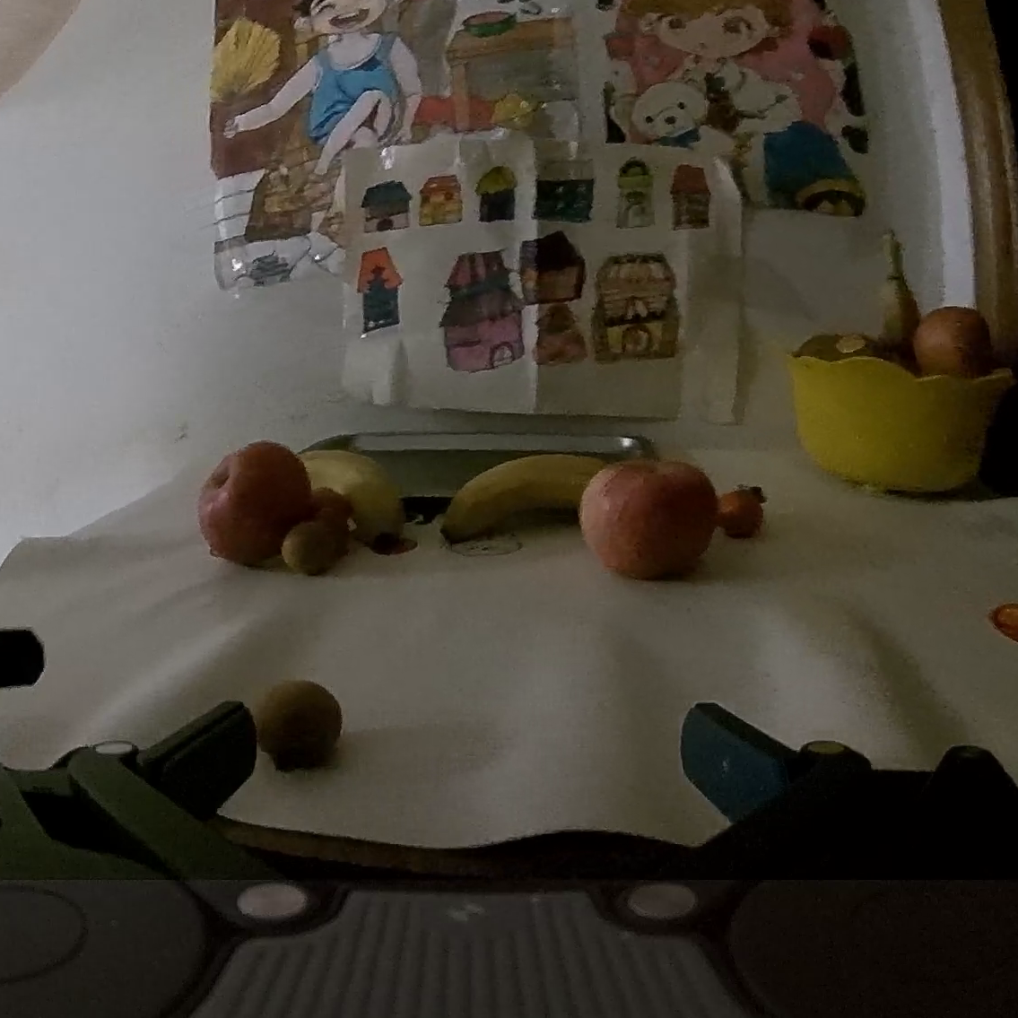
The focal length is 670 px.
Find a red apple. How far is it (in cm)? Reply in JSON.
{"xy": [648, 514], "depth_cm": 31.4}
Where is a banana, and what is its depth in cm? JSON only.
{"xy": [350, 474], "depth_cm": 42.9}
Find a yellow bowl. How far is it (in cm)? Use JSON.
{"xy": [877, 425], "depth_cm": 41.4}
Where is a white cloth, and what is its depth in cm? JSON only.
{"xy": [518, 692], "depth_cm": 25.0}
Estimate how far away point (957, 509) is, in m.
0.41
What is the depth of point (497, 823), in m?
0.18
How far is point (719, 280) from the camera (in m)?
0.56
